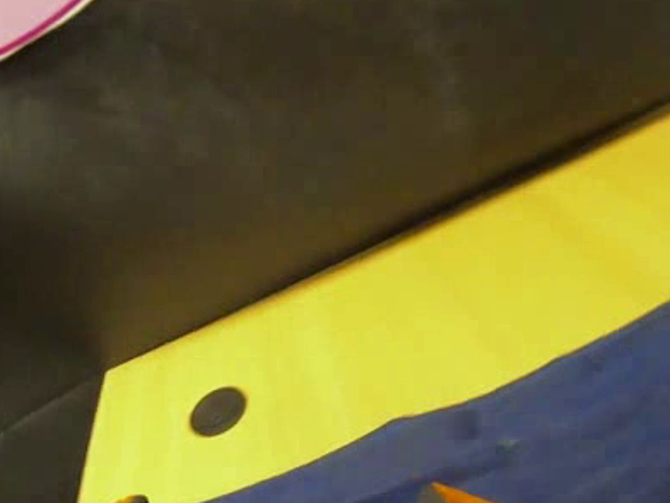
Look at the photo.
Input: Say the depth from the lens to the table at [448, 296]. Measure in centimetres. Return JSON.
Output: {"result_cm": 43.4}
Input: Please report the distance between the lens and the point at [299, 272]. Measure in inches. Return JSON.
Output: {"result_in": 20.4}
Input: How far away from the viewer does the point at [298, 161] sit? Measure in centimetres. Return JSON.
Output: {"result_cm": 45.8}
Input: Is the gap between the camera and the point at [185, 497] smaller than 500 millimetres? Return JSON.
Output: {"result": true}
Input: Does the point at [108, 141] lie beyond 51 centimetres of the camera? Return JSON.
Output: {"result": false}
